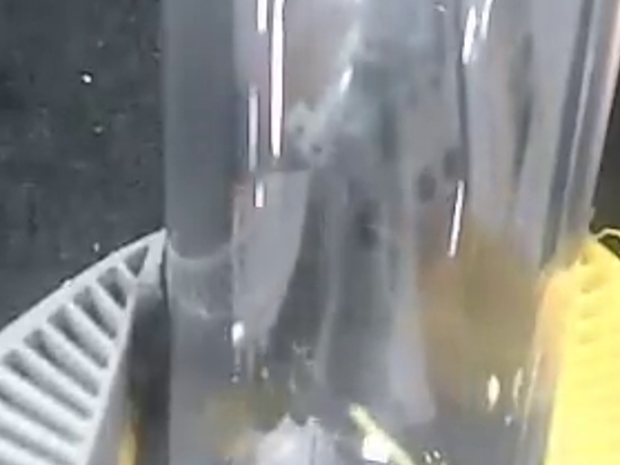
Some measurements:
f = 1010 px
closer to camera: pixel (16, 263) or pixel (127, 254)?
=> pixel (127, 254)
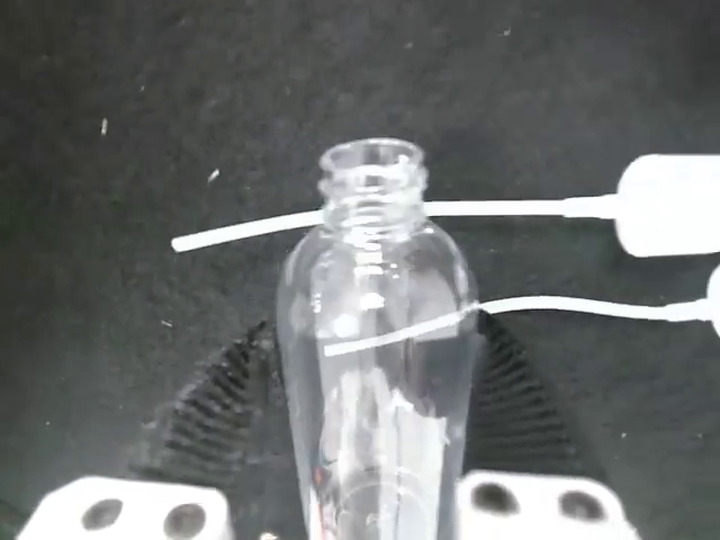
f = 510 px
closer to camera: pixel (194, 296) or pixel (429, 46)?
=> pixel (429, 46)
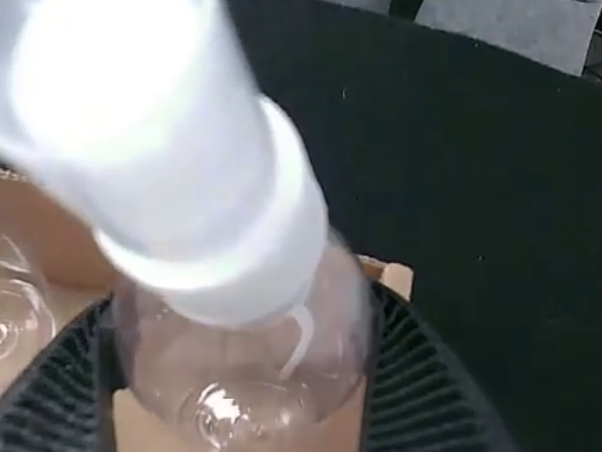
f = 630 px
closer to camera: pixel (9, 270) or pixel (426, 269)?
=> pixel (9, 270)
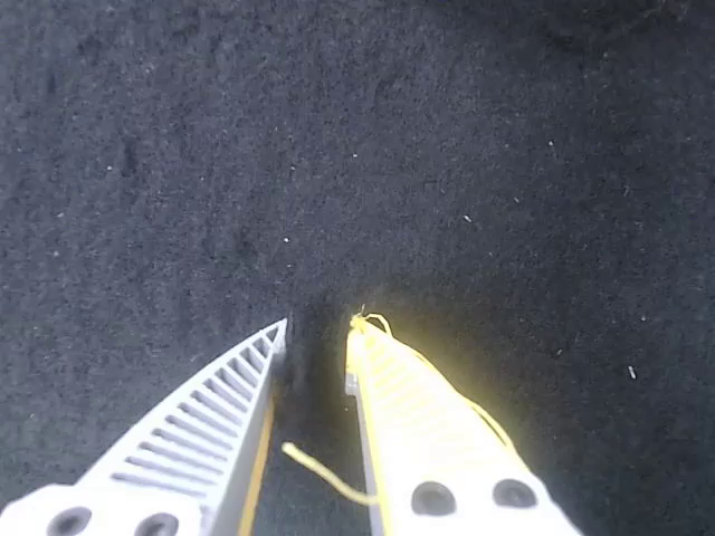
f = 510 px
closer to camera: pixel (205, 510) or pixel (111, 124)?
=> pixel (205, 510)
